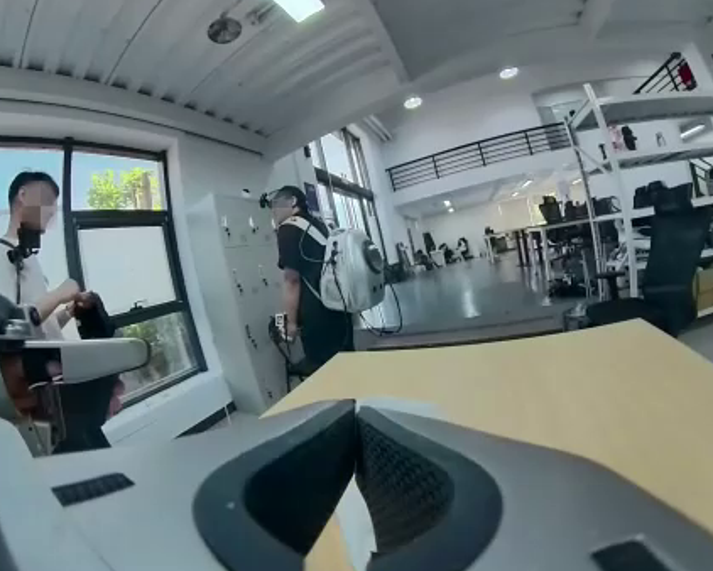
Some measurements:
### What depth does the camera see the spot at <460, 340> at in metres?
2.06

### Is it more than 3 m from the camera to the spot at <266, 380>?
no

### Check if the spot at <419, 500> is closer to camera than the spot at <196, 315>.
yes

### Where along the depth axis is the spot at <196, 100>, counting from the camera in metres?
1.76

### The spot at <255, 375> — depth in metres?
1.84

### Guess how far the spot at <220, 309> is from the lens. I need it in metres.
1.88

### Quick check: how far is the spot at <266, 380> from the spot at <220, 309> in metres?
0.66

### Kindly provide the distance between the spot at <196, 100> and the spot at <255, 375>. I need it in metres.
2.43

